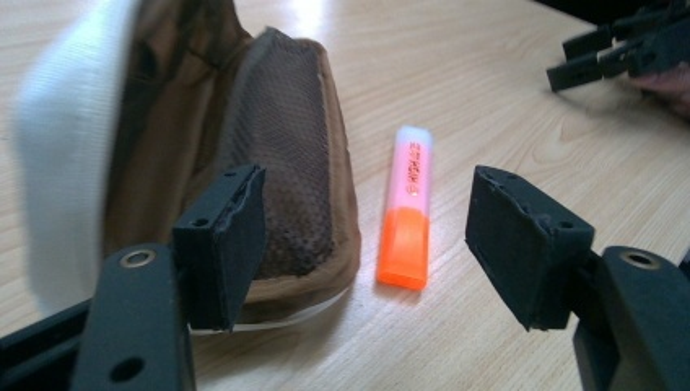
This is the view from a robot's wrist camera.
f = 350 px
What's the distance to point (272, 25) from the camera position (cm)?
That's 36.6 centimetres.

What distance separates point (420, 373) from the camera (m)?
The depth is 0.152 metres.

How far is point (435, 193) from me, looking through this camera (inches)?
Close to 8.9 inches.

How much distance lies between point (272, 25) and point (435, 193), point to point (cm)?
Looks like 26.1 centimetres.

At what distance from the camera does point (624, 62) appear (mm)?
278 millimetres from the camera.

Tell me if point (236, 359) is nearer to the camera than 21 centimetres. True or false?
true

